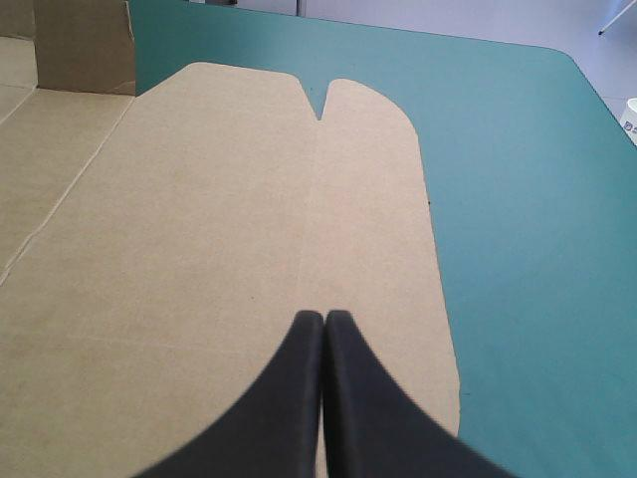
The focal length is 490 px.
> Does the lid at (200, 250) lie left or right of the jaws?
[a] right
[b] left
b
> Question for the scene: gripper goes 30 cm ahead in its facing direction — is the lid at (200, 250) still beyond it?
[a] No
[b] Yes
a
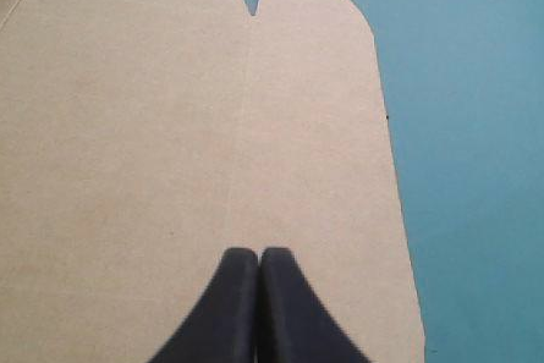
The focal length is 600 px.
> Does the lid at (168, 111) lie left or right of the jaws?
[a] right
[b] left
b
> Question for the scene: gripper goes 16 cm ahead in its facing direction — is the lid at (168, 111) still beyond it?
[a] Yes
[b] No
a
